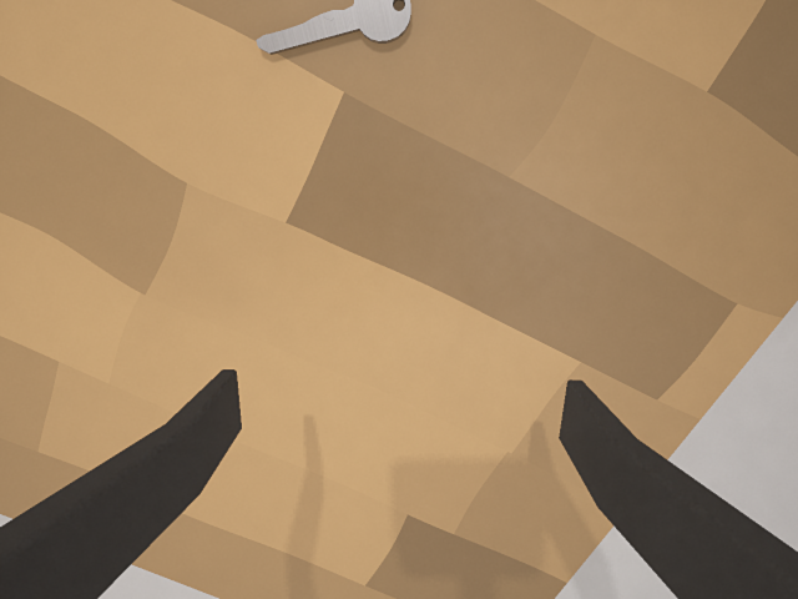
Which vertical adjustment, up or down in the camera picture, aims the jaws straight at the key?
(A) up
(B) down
A
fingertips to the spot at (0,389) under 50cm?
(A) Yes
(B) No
A
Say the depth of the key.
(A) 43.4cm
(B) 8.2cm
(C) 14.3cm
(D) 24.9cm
C
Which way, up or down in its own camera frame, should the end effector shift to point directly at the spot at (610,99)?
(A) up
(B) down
A
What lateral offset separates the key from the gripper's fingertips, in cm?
2.0cm to the left
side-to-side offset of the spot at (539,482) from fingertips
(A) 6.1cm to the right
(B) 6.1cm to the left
A
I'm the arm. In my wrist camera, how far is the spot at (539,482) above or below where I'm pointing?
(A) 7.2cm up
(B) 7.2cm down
B
